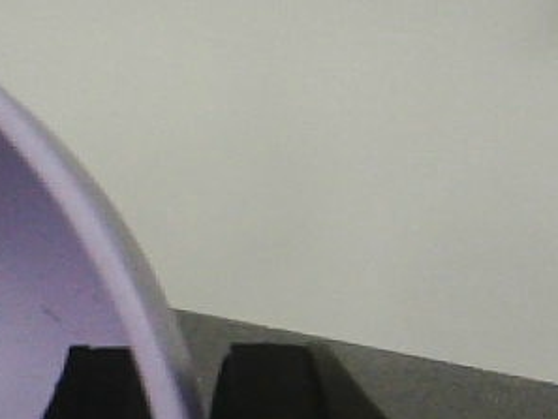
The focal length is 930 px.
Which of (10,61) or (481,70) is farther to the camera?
(10,61)

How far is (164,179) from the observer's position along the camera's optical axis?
2.442 ft

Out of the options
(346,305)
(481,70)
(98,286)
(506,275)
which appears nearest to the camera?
(98,286)

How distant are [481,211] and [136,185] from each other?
0.893 feet

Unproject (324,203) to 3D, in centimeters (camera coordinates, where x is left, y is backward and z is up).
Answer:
(-3.4, -70.8, 0.5)

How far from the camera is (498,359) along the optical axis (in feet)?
2.34

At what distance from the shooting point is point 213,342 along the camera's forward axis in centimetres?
75.9

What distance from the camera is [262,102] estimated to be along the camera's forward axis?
0.69 m

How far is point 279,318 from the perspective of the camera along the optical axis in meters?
0.76

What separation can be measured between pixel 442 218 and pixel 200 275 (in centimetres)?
20.6

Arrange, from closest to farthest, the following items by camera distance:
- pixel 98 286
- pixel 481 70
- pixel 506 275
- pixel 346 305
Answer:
pixel 98 286 < pixel 481 70 < pixel 506 275 < pixel 346 305

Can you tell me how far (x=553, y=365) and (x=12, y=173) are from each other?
62.6 cm

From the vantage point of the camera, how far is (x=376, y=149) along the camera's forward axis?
2.229 ft

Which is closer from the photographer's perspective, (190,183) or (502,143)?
(502,143)

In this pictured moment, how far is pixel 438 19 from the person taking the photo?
631 mm

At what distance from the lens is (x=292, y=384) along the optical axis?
10.6 cm

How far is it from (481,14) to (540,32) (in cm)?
3.8

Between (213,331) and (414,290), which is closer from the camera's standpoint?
(414,290)

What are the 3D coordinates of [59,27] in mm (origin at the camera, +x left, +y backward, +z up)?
(174, -722, 145)

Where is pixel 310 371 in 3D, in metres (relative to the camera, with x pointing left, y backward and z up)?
(-0.004, -0.110, -0.019)

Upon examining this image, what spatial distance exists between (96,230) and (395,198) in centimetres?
60.7

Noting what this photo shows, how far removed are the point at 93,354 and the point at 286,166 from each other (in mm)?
599

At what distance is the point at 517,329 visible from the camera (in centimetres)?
70.0
